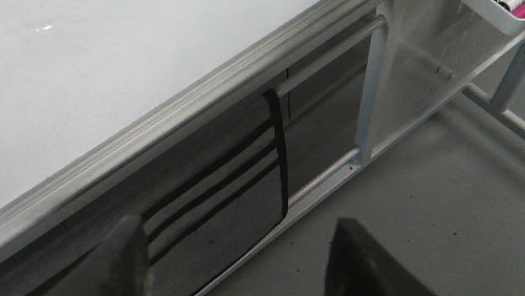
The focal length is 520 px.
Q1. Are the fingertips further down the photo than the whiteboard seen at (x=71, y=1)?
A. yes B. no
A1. A.

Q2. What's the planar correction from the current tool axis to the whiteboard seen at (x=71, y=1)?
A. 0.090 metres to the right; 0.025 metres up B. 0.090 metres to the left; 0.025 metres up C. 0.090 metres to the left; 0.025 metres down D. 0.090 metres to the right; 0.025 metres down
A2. B.

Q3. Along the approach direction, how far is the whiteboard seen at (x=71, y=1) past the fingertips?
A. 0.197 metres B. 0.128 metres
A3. A.

